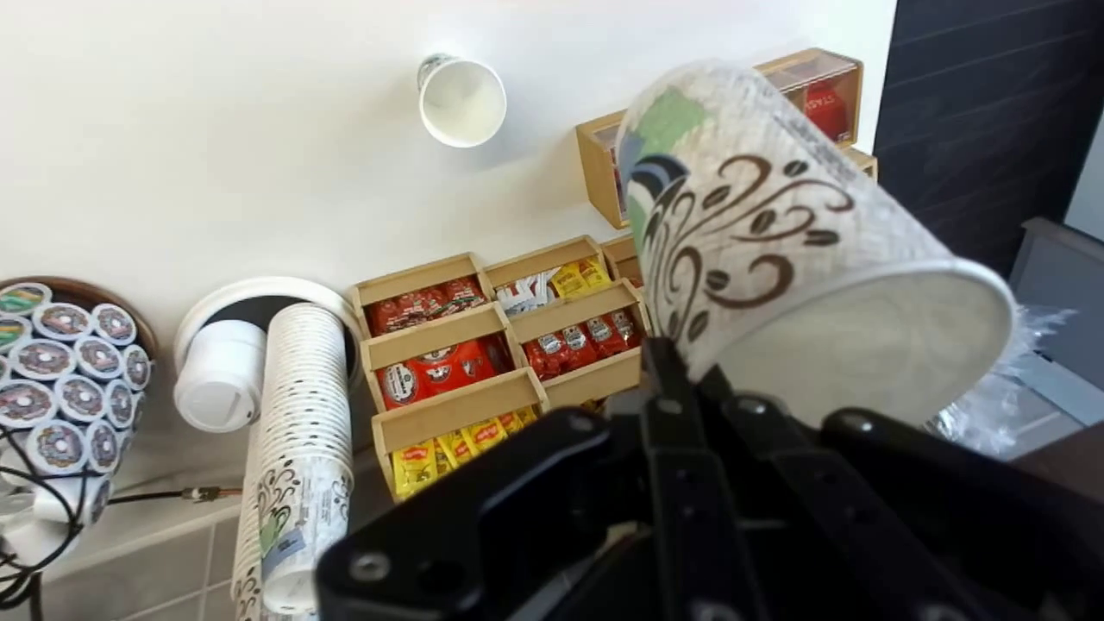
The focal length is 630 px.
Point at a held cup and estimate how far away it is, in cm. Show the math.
Position in the image: (750, 203)
Endpoints: (691, 380), (864, 175)
Apparent size = sqrt((864 - 691)**2 + (380 - 175)**2) = 268 px
Actual size ~ 6.4 cm
Depth = focal length * actual size / apparent size = 630 * 6.4 / 268 = 15.0 cm
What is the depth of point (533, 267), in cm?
86.6
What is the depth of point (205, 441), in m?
0.87
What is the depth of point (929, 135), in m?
2.25
